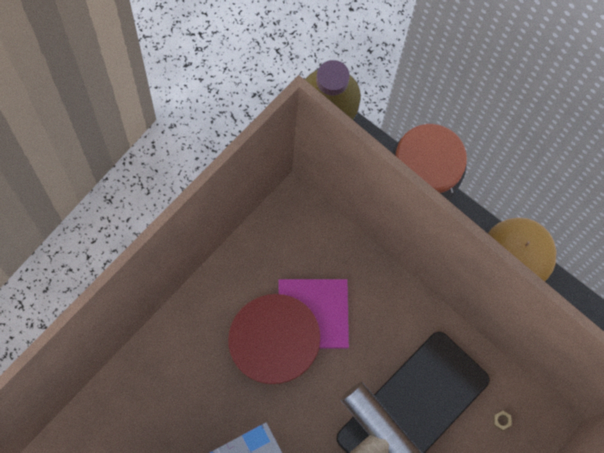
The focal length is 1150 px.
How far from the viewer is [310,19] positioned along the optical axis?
1.923 meters

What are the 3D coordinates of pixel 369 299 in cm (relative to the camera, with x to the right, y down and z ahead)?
(6.8, 7.3, 115.4)

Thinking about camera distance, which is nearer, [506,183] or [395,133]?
[506,183]

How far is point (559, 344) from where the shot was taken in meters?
1.003

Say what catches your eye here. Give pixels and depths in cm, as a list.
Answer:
- coaster [274, 339]: 112.4 cm

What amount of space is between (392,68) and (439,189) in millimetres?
866

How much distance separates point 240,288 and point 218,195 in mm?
161

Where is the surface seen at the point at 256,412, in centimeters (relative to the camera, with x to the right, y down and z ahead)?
(-4.4, 18.1, 111.7)

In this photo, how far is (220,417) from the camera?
3.656 feet

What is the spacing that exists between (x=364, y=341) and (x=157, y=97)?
0.853 meters

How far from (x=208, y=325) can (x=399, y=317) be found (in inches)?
7.51

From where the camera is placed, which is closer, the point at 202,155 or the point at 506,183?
the point at 506,183

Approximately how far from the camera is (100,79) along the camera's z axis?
1560mm

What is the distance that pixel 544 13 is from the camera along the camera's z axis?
4.126ft

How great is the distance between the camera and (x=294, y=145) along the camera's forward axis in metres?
1.116

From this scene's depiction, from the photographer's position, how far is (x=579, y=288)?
1.168 meters

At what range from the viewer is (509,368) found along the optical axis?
113.9cm

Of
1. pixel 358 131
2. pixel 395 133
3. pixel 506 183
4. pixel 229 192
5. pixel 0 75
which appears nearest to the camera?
pixel 358 131
